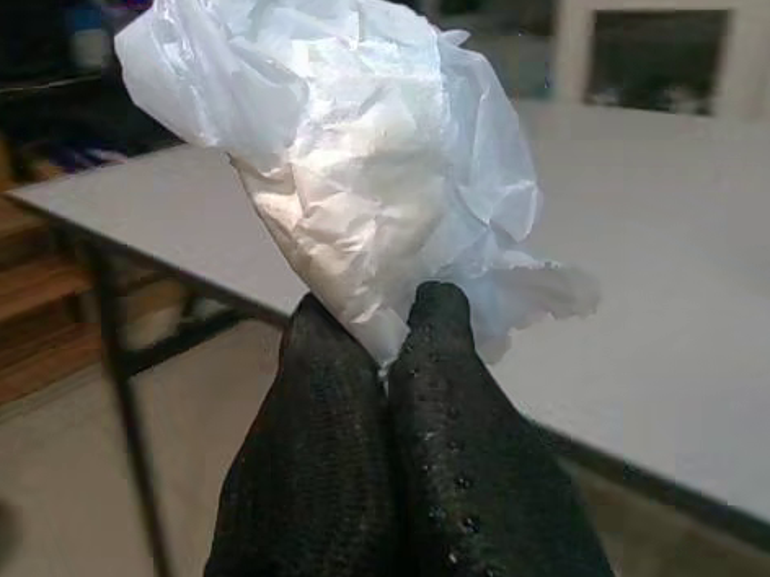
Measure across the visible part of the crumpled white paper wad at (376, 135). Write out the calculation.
True span: about 4.0 cm
Opposite edges: (271, 234), (469, 50)
Span in the image = sqrt((469 - 271)^2 + (234 - 50)^2) = 270 px
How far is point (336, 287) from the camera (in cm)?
8.5
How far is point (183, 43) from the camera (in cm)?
9.0
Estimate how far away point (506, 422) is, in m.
0.065
